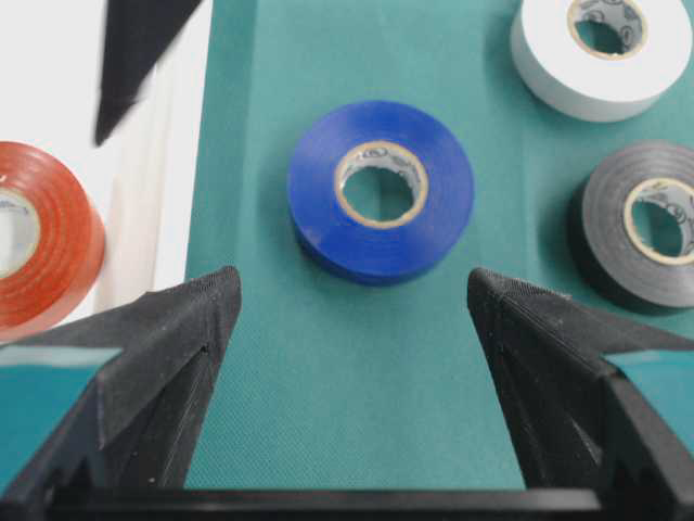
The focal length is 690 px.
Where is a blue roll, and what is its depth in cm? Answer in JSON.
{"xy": [378, 255], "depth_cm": 26.2}
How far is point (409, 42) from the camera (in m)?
0.310
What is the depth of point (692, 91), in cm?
31.3
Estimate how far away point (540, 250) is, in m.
0.285
